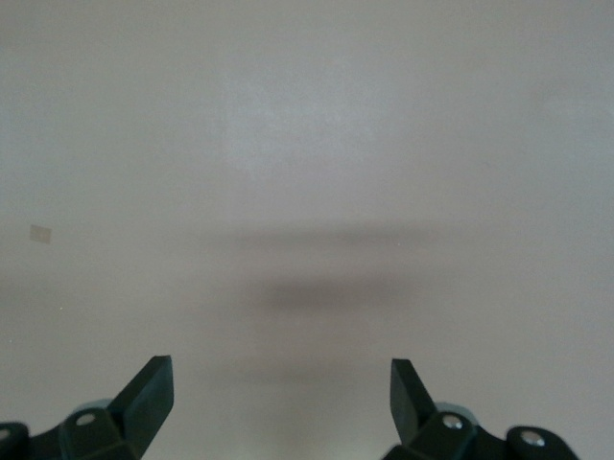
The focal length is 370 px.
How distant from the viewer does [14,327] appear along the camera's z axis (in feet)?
1.858

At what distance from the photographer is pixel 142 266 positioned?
1.811 feet

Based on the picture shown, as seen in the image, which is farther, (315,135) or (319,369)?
(319,369)

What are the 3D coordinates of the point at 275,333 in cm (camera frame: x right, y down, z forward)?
(-5.1, 15.7, 56.7)

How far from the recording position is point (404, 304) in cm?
56.0

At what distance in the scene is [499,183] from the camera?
535 millimetres

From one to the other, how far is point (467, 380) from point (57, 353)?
2.105 feet

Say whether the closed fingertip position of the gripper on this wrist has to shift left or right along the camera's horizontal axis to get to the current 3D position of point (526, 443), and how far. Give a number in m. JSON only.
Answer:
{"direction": "right", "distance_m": 0.066}

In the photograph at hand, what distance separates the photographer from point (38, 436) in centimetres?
10.3

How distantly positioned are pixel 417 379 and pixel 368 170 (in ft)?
1.406

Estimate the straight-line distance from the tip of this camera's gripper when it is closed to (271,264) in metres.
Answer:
0.390

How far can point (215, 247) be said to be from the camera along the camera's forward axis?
0.547m

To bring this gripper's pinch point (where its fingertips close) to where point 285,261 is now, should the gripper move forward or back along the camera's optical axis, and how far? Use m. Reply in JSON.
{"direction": "forward", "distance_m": 0.386}

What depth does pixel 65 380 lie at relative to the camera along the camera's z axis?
0.579 meters

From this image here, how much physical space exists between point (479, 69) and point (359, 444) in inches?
23.40

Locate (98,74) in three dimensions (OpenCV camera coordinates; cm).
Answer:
(-29.4, -21.9, 51.2)

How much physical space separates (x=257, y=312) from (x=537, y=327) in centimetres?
42.9

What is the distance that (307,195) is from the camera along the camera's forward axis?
0.536 metres

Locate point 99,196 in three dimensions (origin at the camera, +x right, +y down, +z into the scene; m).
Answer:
(-0.306, -0.050, 0.537)

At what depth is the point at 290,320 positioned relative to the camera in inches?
22.18

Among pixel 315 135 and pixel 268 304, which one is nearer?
pixel 315 135

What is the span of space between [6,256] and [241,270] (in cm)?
35.3

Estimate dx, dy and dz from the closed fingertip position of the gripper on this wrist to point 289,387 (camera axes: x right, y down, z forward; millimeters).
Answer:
(-21, 185, 415)

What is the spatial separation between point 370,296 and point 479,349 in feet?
0.622

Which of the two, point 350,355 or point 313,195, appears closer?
point 313,195
